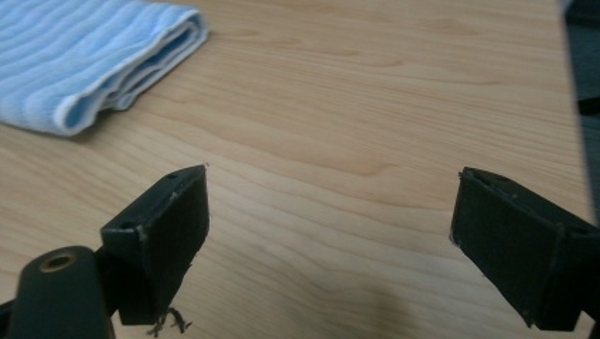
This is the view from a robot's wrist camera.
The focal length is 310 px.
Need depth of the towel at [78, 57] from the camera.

8.1 inches

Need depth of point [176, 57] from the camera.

8.9 inches

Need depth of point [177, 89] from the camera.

8.3 inches

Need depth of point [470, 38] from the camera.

9.5 inches

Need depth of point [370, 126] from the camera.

7.2 inches

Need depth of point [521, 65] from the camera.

8.6 inches

